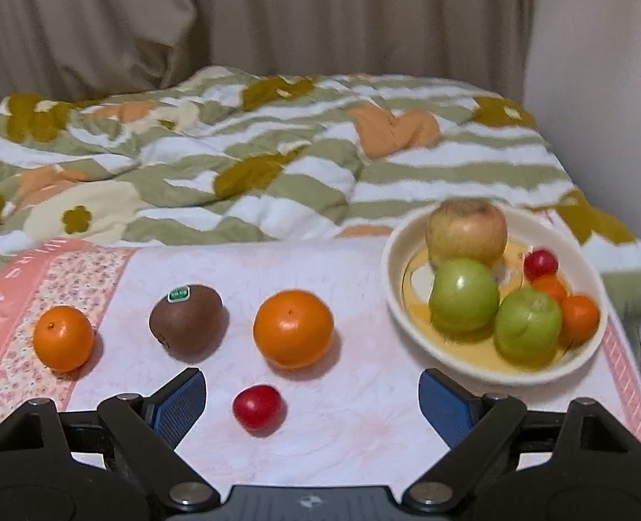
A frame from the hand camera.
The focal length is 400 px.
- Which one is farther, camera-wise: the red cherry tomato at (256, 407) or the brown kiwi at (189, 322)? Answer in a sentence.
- It would be the brown kiwi.
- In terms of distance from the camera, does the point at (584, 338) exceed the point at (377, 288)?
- No
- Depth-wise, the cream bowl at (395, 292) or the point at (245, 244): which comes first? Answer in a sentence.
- The cream bowl at (395, 292) is closer to the camera.
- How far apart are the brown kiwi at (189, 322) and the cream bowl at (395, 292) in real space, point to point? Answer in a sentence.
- It comes to 0.161 m.
